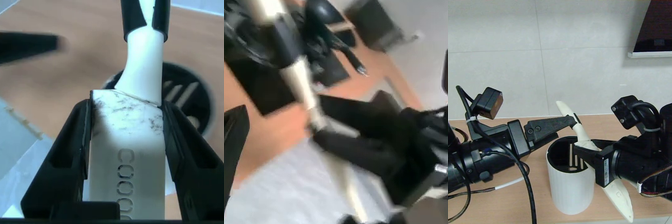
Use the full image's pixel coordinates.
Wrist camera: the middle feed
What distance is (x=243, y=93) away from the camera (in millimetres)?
639

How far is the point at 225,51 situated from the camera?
2.129 feet

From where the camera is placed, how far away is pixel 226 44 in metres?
0.662

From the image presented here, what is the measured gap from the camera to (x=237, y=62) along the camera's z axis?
0.671 m

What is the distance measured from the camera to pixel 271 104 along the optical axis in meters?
0.693
